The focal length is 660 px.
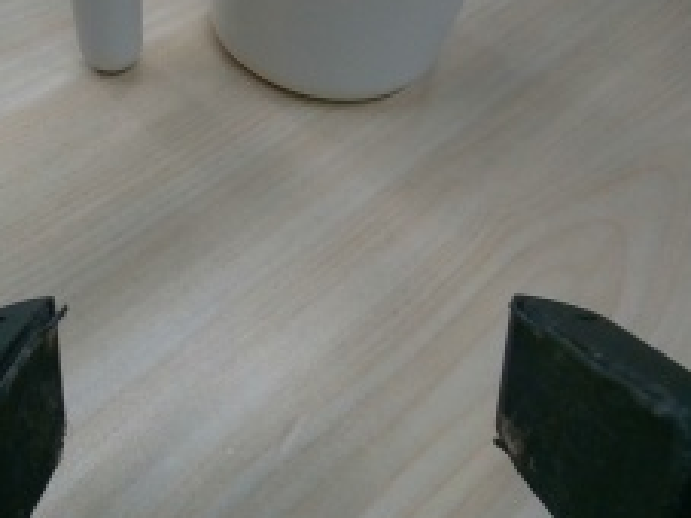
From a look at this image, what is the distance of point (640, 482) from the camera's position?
0.247 feet

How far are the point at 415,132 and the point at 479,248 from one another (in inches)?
1.59

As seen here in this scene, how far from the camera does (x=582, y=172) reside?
0.197m

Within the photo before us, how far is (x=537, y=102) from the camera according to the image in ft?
0.691

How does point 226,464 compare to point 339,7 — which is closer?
point 226,464

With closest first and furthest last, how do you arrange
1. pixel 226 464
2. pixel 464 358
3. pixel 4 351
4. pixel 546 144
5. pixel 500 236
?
1. pixel 4 351
2. pixel 226 464
3. pixel 464 358
4. pixel 500 236
5. pixel 546 144

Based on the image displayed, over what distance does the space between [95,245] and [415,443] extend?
0.082m

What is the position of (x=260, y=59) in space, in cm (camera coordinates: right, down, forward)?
(-2.4, -5.5, 18.3)

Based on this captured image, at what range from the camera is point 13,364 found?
6.9 cm

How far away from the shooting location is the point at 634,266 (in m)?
0.180

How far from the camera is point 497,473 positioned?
0.137 m

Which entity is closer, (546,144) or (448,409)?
(448,409)

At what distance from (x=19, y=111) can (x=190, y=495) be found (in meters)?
0.110

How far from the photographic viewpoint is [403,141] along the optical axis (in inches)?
7.40

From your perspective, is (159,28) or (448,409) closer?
(448,409)

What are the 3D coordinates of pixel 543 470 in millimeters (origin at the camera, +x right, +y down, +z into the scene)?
(26, 28, 92)

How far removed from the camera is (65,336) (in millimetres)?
130

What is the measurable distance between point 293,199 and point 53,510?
0.299 ft

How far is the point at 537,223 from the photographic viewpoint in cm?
18.1

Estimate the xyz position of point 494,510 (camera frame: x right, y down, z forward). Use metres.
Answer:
(0.028, 0.049, 0.132)

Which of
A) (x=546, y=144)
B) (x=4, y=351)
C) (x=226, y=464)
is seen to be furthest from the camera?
(x=546, y=144)

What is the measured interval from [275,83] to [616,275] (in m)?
0.101

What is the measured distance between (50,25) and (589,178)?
0.159 meters
